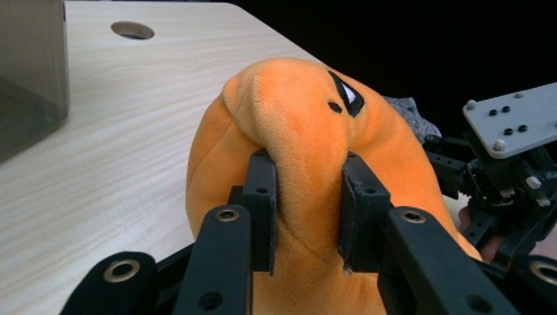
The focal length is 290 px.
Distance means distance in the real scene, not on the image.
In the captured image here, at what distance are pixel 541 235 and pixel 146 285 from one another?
24.6 centimetres

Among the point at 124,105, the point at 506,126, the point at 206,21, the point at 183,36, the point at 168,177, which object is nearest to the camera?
the point at 506,126

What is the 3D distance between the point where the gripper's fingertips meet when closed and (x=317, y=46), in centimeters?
54.6

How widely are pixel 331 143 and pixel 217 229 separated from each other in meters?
0.047

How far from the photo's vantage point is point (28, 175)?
186 mm

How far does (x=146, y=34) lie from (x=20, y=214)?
0.279 meters

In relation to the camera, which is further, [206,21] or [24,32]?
[206,21]

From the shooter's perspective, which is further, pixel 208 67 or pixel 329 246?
pixel 208 67

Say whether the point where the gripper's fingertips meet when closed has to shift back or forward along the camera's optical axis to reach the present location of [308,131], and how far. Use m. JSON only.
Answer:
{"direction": "back", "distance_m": 0.023}

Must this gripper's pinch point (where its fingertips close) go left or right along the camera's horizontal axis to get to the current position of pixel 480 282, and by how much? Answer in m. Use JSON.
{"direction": "right", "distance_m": 0.026}

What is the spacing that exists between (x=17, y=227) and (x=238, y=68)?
0.282m

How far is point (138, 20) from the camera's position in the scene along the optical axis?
384mm

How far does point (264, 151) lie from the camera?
9.8 centimetres

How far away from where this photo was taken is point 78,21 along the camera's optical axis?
1.098 feet

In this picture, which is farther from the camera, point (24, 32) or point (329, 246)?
point (24, 32)

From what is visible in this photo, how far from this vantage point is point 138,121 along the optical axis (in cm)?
25.1

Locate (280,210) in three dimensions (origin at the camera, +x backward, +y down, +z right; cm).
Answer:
(-9.0, 1.7, 0.1)

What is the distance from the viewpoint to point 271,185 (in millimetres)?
79

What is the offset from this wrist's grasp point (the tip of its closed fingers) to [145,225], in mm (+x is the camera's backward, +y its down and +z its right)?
(-74, 37, -98)

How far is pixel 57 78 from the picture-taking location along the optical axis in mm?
193

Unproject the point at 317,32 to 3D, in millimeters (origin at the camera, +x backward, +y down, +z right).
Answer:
(-584, -258, 80)

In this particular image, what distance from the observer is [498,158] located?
17.7cm

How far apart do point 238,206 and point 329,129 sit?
41 mm

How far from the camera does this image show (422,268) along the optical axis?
0.053m

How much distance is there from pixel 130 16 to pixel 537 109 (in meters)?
0.449

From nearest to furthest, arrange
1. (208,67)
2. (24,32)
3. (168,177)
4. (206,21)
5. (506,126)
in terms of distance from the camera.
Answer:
1. (24,32)
2. (506,126)
3. (168,177)
4. (208,67)
5. (206,21)

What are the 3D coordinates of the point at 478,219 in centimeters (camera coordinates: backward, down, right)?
(-20.1, 4.4, 14.3)
